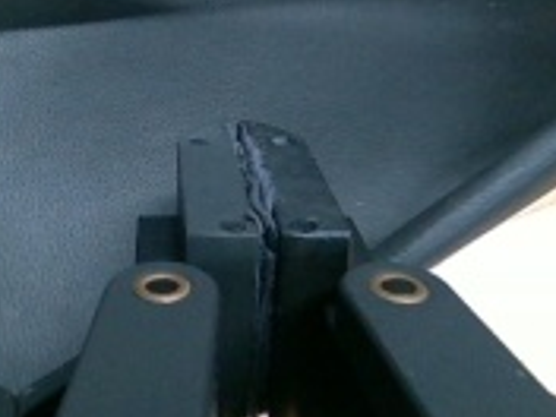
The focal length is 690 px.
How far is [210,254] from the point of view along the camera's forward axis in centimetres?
8.1

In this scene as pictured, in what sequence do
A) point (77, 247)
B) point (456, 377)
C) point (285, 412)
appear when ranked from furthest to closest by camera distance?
point (77, 247)
point (285, 412)
point (456, 377)

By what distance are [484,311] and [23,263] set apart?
0.320 feet

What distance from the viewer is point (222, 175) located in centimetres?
9.6

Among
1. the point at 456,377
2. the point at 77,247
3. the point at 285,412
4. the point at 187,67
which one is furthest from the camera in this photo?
the point at 187,67

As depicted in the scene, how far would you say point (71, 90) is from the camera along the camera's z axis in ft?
0.471

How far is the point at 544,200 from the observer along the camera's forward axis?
0.170 meters

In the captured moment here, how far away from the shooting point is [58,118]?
140 mm

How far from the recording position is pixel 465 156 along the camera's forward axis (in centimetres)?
16.5

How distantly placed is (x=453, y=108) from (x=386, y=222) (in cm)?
3.8

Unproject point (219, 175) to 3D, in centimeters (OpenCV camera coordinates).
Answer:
(-0.8, -0.5, 9.6)

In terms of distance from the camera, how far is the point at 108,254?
0.437ft

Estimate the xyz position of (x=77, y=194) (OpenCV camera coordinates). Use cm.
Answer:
(-4.1, -0.3, 13.6)

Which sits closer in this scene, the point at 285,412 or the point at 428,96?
the point at 285,412

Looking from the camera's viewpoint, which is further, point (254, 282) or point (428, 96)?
point (428, 96)

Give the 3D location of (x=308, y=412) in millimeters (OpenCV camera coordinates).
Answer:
(3, 25, 89)

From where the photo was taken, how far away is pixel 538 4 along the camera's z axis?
183 millimetres

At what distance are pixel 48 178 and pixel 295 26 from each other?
0.231ft

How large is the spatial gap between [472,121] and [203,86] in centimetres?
6.4

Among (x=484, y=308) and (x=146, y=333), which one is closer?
(x=146, y=333)

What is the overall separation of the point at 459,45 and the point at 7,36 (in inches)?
4.26

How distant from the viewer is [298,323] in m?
0.085
